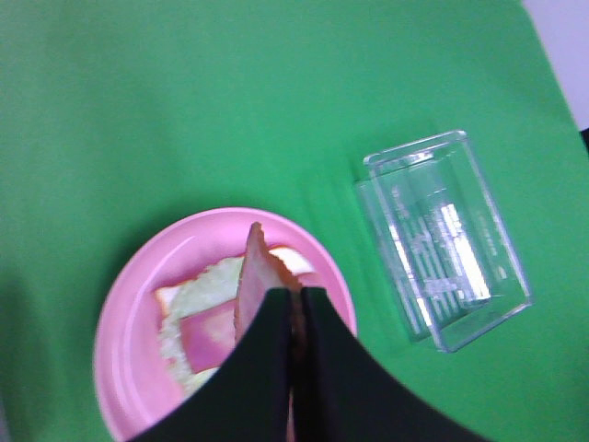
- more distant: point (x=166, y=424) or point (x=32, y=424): point (x=32, y=424)
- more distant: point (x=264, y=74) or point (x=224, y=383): point (x=264, y=74)
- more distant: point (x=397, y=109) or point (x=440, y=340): point (x=397, y=109)
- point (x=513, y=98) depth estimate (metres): 0.621
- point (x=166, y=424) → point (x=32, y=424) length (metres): 0.323
